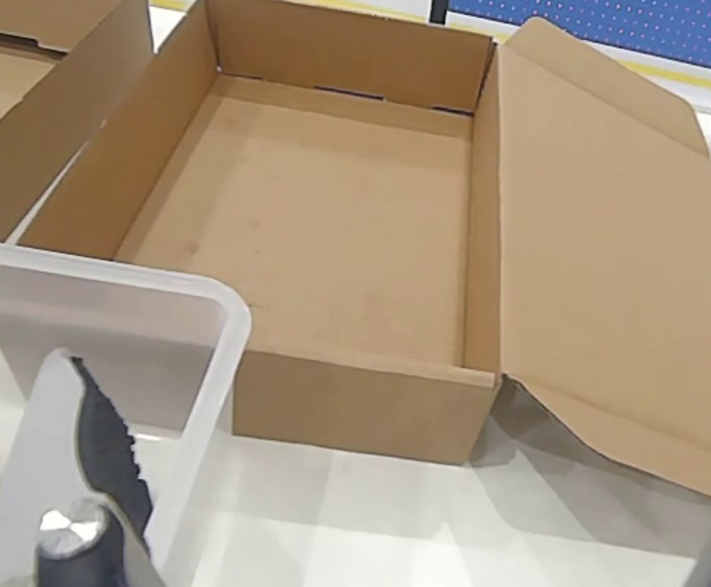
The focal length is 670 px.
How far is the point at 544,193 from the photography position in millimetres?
369

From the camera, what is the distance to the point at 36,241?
0.316 metres

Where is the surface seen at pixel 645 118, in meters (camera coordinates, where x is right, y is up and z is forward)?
(0.228, 0.139, 0.502)

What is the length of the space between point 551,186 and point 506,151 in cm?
3.3

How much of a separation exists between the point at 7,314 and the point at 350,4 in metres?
2.441

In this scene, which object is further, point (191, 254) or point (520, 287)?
point (191, 254)

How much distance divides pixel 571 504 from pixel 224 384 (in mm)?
180

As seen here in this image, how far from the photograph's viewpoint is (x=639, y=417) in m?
0.280

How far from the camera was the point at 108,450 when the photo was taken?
0.331 ft

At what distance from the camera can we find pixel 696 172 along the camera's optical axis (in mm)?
480

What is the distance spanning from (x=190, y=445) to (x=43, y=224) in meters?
0.165

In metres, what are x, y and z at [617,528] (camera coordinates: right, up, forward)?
(0.123, -0.110, 0.294)

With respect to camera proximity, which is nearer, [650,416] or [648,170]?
[650,416]

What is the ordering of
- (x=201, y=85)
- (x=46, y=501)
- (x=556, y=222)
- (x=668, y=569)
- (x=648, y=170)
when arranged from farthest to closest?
(x=201, y=85)
(x=648, y=170)
(x=556, y=222)
(x=668, y=569)
(x=46, y=501)

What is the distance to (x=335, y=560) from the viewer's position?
279 mm

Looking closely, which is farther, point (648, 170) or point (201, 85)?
point (201, 85)

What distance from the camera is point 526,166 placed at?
0.379 meters

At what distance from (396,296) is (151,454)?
6.17 inches

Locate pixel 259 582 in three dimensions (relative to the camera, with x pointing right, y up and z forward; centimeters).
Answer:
(-3.9, -11.8, 27.1)

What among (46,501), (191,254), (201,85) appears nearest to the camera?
(46,501)

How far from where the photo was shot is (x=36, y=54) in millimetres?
526

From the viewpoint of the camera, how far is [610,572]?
27.9 cm

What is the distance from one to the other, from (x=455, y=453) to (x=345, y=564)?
0.070m
